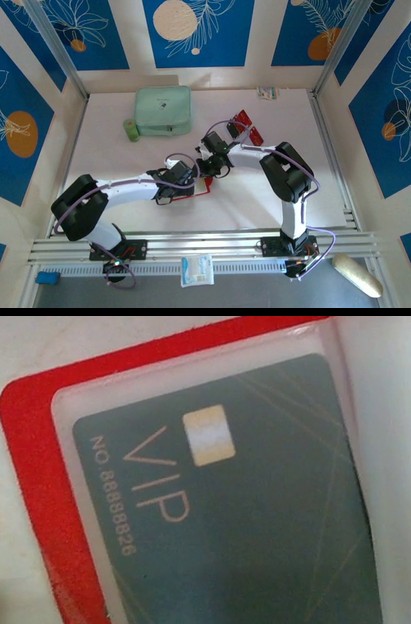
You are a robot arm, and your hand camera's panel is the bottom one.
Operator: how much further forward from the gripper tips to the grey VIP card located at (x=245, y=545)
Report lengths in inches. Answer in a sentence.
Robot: The grey VIP card located at (x=245, y=545) is 0.4 inches ahead.
